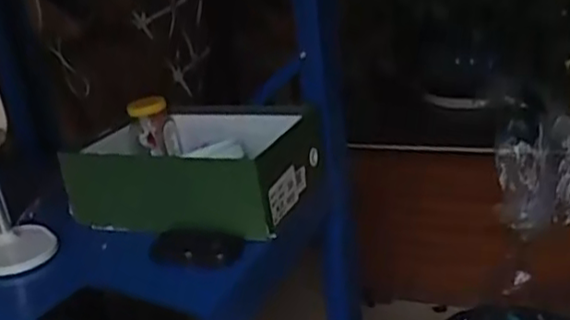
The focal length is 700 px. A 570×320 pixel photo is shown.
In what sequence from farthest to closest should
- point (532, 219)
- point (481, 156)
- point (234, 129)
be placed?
point (481, 156) > point (532, 219) > point (234, 129)

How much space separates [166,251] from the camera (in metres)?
0.837

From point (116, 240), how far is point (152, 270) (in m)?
0.090

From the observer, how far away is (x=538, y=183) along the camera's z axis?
1.377 metres

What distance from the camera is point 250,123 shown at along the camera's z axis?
3.395 feet

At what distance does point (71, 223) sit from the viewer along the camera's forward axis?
96.8 cm

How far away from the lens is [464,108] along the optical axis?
169.9 cm

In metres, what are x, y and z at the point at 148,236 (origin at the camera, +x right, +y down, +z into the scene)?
(-0.175, 0.098, 0.885)

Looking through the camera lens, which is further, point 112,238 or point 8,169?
point 8,169

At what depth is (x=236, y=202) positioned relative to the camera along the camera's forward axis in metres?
0.846

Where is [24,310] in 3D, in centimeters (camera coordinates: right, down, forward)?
(-34.3, 19.8, 91.3)

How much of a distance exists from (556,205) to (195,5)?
1.273m

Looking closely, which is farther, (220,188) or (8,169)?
(8,169)

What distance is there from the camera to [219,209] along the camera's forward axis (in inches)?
34.04

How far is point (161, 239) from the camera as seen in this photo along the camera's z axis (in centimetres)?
85.4

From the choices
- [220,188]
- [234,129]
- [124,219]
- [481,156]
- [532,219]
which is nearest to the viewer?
[220,188]

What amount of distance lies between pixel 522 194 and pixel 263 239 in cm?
74.1

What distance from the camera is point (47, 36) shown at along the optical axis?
149.6 centimetres

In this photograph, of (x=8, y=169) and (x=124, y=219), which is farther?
(x=8, y=169)

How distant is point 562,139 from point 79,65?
1003mm

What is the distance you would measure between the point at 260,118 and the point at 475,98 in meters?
0.808

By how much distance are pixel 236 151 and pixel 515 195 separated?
0.673 metres

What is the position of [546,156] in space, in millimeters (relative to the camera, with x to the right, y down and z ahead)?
(489, -7, 1296)
